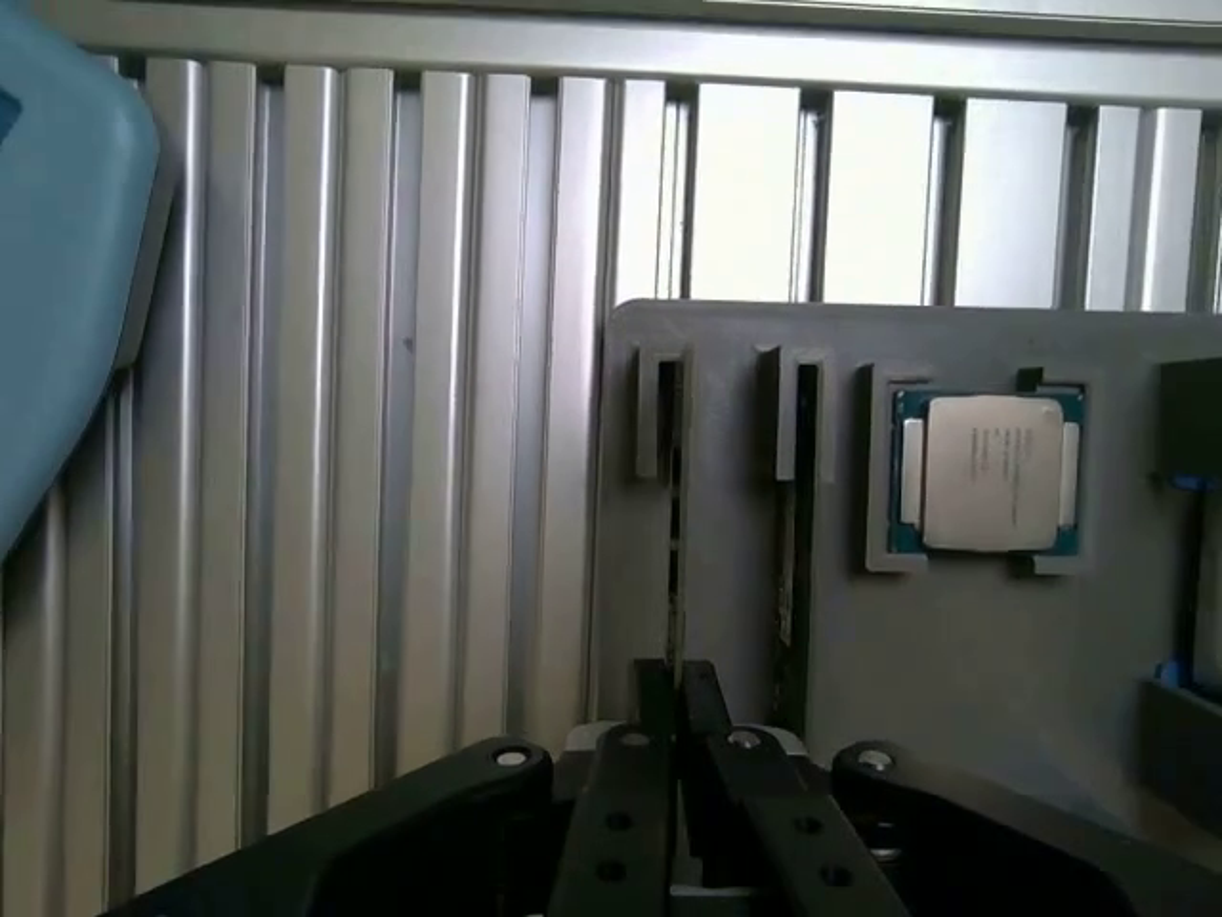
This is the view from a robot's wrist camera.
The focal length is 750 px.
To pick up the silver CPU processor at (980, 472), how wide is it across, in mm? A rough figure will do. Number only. 48
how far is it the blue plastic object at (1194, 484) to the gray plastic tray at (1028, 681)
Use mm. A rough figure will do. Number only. 73
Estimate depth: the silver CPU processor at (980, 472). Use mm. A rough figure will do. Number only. 203
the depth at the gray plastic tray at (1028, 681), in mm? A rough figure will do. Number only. 220
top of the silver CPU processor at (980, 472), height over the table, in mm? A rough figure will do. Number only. 22
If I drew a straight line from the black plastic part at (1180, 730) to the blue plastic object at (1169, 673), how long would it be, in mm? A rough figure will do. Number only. 18
